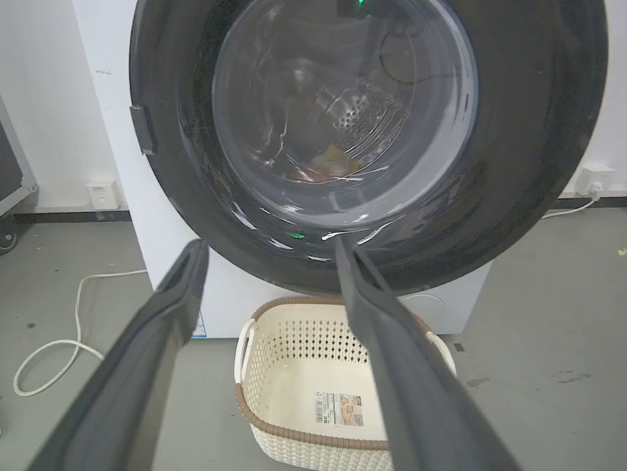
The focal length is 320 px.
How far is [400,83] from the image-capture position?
44.0 cm

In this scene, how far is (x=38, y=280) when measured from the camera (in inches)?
33.08

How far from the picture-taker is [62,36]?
781mm

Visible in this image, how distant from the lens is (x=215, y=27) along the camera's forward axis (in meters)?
0.359

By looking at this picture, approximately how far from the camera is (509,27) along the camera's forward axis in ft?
1.161

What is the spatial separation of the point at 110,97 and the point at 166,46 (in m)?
0.114

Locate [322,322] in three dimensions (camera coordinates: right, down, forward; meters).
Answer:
(0.017, 0.166, 0.614)

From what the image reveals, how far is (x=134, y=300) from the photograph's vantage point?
0.782 m

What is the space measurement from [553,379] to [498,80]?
0.586m

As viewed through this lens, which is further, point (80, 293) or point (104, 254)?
point (104, 254)

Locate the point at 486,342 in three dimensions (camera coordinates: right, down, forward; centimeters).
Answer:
(36.9, 22.9, 72.5)

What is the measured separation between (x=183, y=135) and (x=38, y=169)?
970mm

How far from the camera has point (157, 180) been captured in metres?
0.453

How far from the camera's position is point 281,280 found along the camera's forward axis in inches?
20.27

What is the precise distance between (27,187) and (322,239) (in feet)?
3.651

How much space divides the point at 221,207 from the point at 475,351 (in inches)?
23.67

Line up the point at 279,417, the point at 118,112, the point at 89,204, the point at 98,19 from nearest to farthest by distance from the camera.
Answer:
1. the point at 98,19
2. the point at 118,112
3. the point at 279,417
4. the point at 89,204

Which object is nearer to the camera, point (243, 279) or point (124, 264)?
point (243, 279)

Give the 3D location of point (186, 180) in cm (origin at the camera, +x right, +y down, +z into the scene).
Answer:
(-17.8, -7.6, 43.1)

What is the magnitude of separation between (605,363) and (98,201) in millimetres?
1444

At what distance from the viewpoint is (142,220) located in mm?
489

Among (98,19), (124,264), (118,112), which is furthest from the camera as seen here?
(124,264)

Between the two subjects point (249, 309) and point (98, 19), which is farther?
point (249, 309)
